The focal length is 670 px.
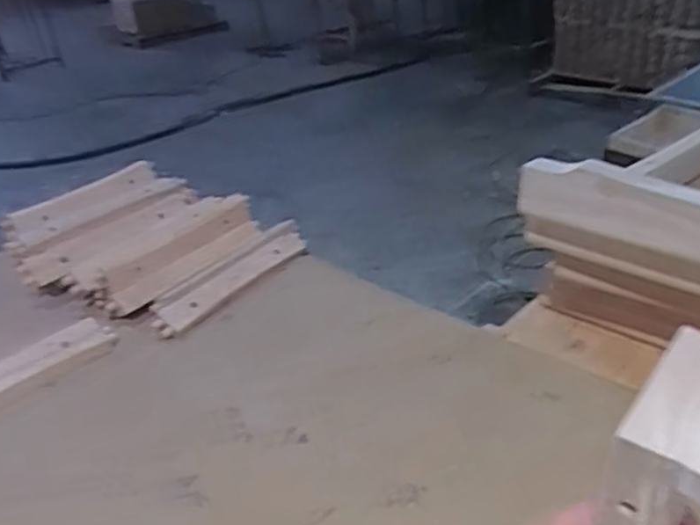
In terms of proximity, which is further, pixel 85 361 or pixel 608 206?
pixel 85 361

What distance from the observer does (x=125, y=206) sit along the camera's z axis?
3.426 ft

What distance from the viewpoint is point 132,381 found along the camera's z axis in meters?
0.82

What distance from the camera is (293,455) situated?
2.250 feet

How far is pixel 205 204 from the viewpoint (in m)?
1.03

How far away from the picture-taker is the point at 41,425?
0.76 metres

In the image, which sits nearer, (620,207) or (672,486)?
(672,486)

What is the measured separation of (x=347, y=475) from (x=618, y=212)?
377 mm

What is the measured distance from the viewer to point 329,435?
0.70 m

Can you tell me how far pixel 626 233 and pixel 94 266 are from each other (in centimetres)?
66.5

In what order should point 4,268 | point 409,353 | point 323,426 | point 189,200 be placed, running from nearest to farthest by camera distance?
point 323,426 < point 409,353 < point 4,268 < point 189,200

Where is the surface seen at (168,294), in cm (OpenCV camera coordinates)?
(-23.9, 4.2, 90.1)

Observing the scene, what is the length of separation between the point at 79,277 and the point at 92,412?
20.8 cm

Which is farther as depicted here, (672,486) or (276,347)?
(276,347)

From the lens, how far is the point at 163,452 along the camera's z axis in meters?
0.71

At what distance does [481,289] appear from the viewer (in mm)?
2257

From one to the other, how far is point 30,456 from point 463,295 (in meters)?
1.69

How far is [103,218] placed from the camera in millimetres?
1025

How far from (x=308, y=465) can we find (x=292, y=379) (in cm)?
12.1

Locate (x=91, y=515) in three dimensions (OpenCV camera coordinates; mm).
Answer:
(-246, 242, 658)

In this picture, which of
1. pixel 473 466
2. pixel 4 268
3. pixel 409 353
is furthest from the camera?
pixel 4 268

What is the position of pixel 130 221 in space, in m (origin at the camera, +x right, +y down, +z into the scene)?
(-0.323, -0.061, 1.007)

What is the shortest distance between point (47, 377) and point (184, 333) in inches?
6.41
